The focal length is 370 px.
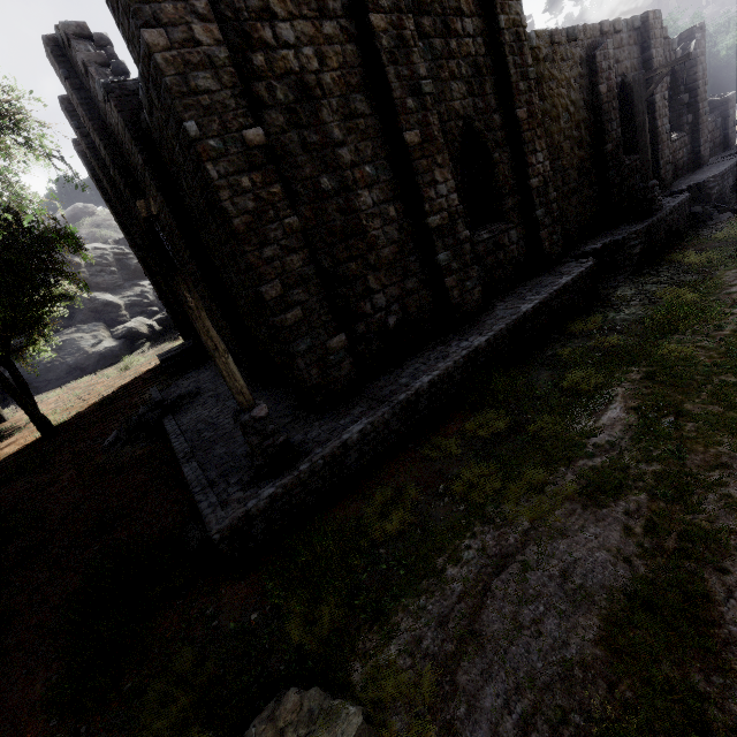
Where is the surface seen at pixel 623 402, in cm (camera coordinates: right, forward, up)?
(450, 650, -60)

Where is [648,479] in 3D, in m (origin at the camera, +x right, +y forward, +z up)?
(3.75, 4.93, -1.49)

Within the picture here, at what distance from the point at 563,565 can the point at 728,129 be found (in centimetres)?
3000

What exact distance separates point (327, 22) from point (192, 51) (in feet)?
10.6

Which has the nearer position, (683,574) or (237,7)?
(683,574)

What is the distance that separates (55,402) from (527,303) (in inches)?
1009

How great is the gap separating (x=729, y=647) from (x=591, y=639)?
1.04 metres

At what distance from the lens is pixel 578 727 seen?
3008mm

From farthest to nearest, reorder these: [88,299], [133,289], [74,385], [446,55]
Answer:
[133,289] → [88,299] → [74,385] → [446,55]

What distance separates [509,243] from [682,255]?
5854mm

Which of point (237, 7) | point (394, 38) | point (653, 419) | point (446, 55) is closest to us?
point (653, 419)

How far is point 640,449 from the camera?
542 centimetres

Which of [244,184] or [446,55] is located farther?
[446,55]

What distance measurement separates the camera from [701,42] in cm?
1797

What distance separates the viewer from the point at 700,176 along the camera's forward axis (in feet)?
57.5

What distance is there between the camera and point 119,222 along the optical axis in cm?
2148

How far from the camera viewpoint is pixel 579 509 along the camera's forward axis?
15.8ft

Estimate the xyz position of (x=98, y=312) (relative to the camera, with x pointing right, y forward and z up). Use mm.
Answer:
(-22328, 30469, 4618)

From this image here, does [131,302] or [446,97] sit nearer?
[446,97]

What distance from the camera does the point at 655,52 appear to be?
15.4m

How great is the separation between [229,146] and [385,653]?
8.18 meters

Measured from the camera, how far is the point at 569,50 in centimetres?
1267

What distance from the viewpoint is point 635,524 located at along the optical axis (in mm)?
4418
